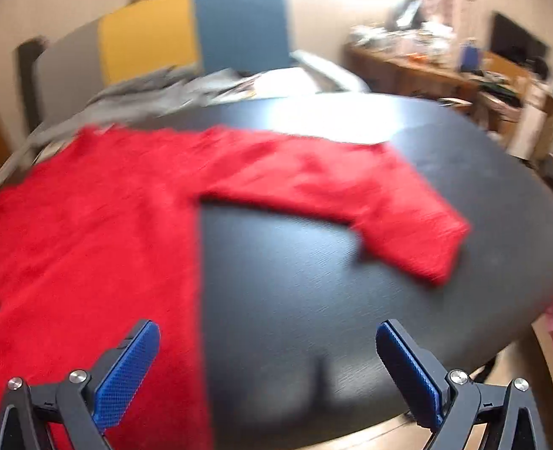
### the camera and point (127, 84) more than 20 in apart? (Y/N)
Y

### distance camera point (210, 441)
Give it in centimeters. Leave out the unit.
11.5

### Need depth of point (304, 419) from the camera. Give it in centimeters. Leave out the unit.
12.8

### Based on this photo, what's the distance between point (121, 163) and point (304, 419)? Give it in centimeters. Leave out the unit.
38.2

